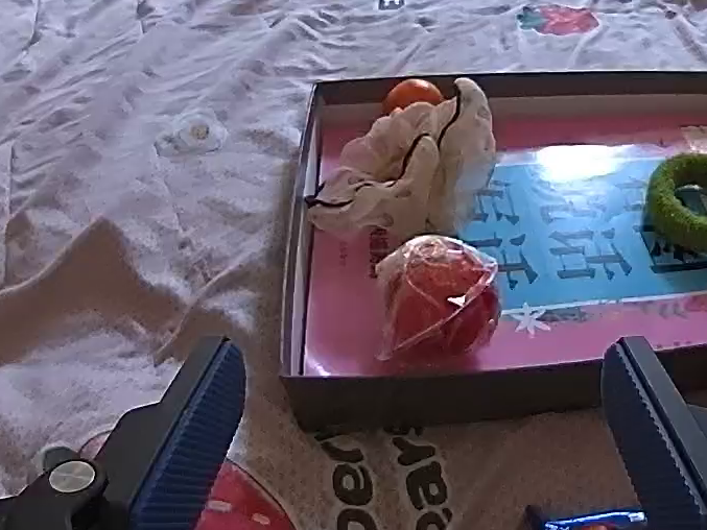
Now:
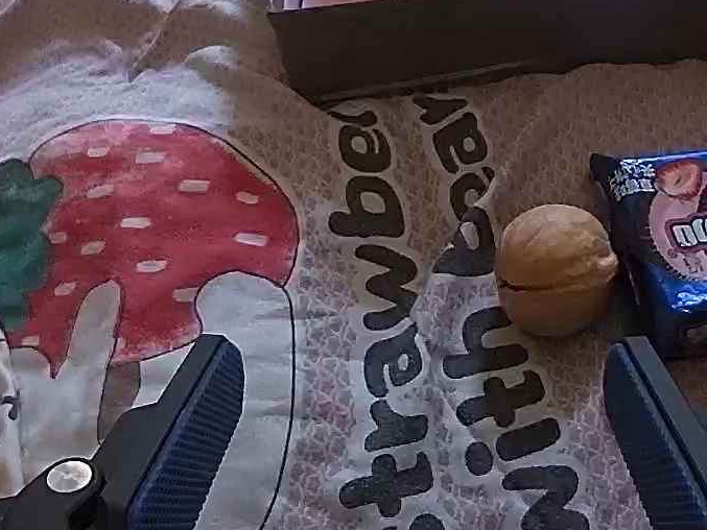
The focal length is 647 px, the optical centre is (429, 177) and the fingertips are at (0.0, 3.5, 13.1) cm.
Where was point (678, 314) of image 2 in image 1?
out of view
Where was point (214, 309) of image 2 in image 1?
out of view
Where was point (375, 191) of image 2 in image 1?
[359, 521]
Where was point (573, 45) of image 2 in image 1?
[526, 403]
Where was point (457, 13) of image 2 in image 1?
[432, 384]
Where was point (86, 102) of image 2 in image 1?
[121, 397]
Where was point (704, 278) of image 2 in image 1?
out of view
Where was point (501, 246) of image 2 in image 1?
out of view
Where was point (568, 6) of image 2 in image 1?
[524, 382]
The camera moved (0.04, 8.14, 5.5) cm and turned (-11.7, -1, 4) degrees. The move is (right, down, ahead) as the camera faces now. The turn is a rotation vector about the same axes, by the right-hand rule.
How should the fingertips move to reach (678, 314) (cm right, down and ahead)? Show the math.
Same point in image 1: out of view, so can't triangulate
Depth by eye ≈ 14.0 cm
Right of the camera ≈ 5.8 cm
Down from the camera ≈ 3.2 cm
Offset = (right, down, depth) - fingertips = (5.8, 3.2, 14.0) - (0.0, 3.5, 13.1) = (5.8, -0.3, 0.9) cm
If I closed now, would that point be between the fingertips? no
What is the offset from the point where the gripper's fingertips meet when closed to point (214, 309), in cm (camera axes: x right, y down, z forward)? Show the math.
Same point in image 1: out of view, so can't triangulate
Depth by eye ≈ 16.0 cm
Right of the camera ≈ -5.6 cm
Down from the camera ≈ 3.5 cm
Offset = (right, down, depth) - fingertips = (-5.6, 3.5, 16.0) - (0.0, 3.5, 13.1) = (-5.6, 0.0, 2.9) cm
If I closed now, would that point be between the fingertips? no
